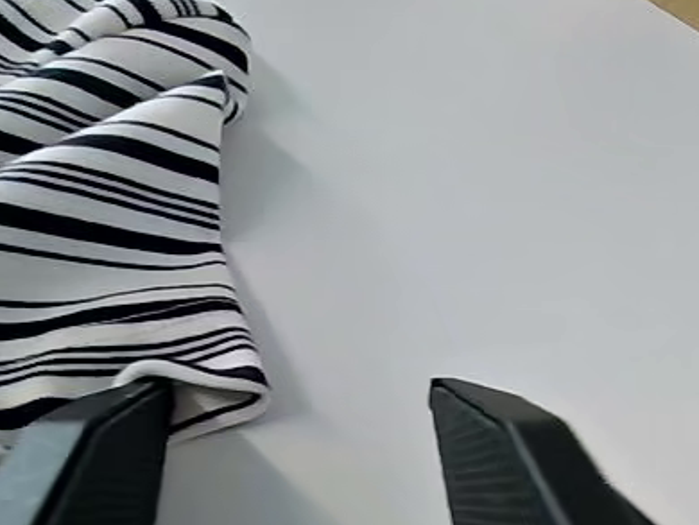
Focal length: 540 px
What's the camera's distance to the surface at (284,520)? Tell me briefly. Roughly 93mm from the viewpoint.
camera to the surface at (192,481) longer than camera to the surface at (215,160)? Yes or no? no
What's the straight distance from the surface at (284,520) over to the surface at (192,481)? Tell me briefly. Somewhere around 18mm.
